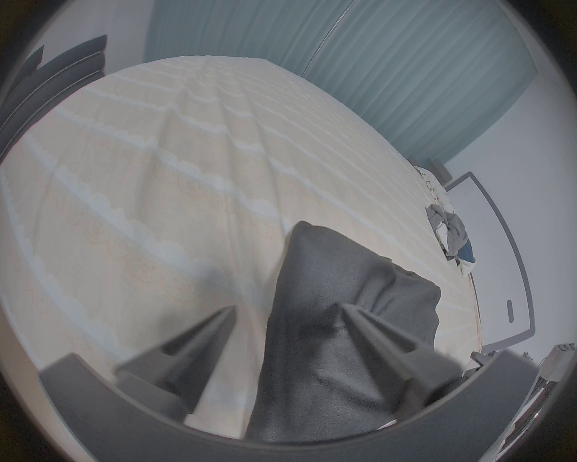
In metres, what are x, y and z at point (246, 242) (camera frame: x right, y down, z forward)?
(-0.033, 0.009, 0.125)

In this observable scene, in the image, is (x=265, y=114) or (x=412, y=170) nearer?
(x=265, y=114)

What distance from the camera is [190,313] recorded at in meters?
0.082

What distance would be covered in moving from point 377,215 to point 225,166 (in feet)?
0.843

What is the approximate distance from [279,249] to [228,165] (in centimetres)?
10.3

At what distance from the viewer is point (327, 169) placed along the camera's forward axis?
0.810ft

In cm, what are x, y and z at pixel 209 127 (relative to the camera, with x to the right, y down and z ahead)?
(-10.0, -13.2, 16.4)

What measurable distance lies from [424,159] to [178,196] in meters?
2.114

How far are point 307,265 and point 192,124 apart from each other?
21.4 cm

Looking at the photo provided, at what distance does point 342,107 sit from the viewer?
0.733 m

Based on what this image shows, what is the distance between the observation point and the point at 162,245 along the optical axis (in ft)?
0.297

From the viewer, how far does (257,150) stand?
7.28 inches

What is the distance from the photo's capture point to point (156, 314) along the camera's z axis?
0.233ft

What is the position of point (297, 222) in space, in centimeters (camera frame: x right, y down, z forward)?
(1.1, -0.9, 16.0)

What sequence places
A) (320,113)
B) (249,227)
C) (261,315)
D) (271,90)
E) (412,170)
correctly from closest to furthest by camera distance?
(261,315)
(249,227)
(271,90)
(320,113)
(412,170)

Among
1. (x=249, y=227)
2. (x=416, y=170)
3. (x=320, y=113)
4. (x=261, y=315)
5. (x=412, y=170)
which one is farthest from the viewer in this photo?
(x=416, y=170)

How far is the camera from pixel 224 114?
0.624 feet

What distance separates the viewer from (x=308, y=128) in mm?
296

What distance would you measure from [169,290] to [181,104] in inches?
9.85

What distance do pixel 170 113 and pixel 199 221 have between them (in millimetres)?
174

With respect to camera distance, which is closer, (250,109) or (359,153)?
(250,109)

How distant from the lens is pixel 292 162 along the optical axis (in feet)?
0.684

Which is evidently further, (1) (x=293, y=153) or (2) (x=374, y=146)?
(2) (x=374, y=146)
